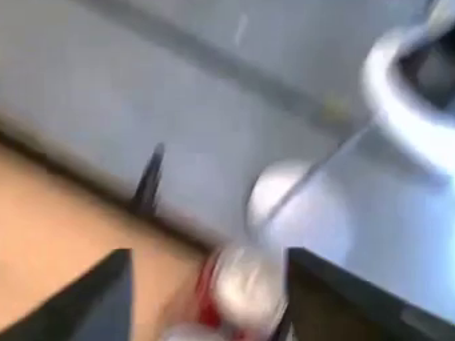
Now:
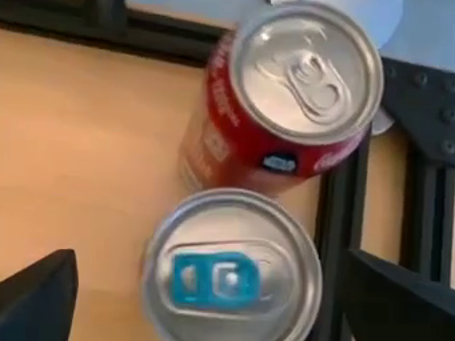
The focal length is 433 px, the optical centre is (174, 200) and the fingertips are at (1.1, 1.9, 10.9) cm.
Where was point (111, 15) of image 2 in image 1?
[145, 213]
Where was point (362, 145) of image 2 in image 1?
[280, 338]
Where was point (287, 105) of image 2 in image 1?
[237, 299]
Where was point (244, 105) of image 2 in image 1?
[217, 292]
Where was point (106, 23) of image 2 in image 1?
[141, 215]
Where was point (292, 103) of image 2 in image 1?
[240, 298]
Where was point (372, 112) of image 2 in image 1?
[279, 318]
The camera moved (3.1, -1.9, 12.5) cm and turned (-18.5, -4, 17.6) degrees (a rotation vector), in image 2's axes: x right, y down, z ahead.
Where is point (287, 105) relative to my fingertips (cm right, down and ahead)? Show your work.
Same point in image 1: (237, 299)
Lens distortion: too large to triangulate
Depth by eye: about 14.8 cm
Right of the camera = (x - centre x) * depth / focal length = (287 - 174) * 14.8 / 433 = 3.9 cm
Down from the camera = (y - centre y) * depth / focal length = (105 - 200) * 14.8 / 433 = -3.2 cm
From the fingertips = (right, down, depth) - fingertips = (3.9, -3.2, 14.8) - (1.1, 1.9, 10.9) = (2.8, -5.1, 3.9) cm
Between the fingers? no
